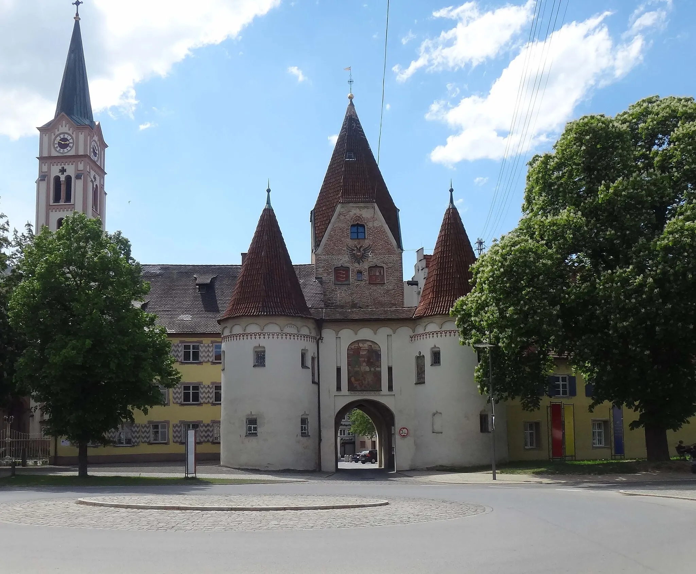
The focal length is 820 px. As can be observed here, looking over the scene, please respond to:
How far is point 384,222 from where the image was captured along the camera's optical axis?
50.2 meters

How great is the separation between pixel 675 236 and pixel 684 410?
703 centimetres

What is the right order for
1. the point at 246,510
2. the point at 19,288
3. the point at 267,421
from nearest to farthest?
the point at 246,510 < the point at 19,288 < the point at 267,421

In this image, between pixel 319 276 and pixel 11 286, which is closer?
pixel 11 286

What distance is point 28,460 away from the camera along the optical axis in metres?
45.9

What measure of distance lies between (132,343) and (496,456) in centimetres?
2062

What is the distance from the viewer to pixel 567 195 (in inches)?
1307

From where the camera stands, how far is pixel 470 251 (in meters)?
45.6

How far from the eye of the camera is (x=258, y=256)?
44.5 metres

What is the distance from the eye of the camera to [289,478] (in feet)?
121

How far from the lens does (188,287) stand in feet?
172

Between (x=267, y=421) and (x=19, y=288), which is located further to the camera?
(x=267, y=421)

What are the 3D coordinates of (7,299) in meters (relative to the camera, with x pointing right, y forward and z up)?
(-15.86, 38.44, -0.56)

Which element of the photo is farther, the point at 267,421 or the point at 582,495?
the point at 267,421

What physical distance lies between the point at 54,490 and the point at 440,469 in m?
21.1

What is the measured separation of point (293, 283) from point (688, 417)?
2146cm

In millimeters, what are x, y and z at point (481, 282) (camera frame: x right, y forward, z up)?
(5518, 34031, 189)

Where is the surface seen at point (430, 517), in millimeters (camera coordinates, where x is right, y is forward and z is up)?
(1591, 15859, -4427)

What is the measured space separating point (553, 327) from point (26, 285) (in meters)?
21.1

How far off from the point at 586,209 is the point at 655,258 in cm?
367

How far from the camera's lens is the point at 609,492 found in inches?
906

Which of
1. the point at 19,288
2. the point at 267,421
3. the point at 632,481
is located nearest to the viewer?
the point at 632,481

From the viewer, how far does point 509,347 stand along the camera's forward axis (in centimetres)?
3222
